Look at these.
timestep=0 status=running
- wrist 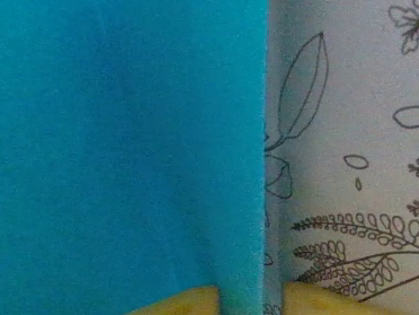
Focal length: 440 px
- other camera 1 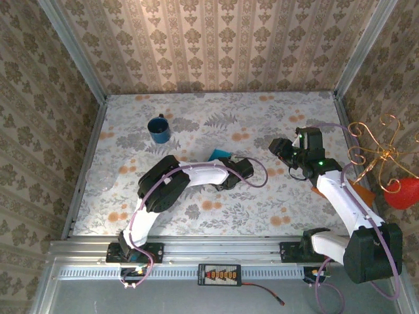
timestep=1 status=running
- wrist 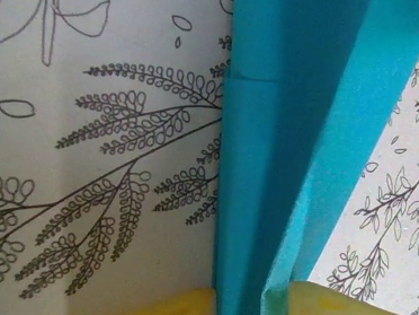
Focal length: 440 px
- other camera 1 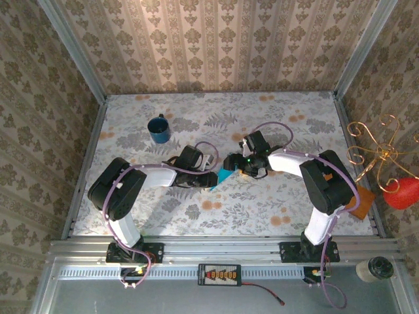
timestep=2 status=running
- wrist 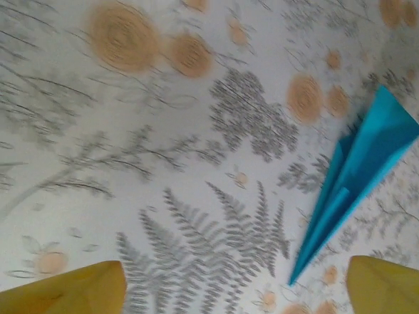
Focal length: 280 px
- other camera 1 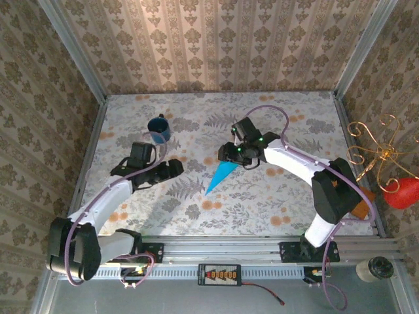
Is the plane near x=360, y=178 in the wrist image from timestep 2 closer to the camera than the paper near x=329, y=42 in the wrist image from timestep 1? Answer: No.
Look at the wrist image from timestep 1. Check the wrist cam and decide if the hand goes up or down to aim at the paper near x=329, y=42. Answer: up
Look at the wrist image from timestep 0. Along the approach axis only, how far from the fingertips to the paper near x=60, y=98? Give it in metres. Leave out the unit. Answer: 0.020
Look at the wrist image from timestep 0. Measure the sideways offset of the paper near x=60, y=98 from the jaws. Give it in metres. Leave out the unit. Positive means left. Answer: 0.041
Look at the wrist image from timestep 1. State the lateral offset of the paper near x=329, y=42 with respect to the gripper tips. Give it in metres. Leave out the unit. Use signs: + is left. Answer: -0.017
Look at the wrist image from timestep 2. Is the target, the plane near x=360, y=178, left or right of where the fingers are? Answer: right
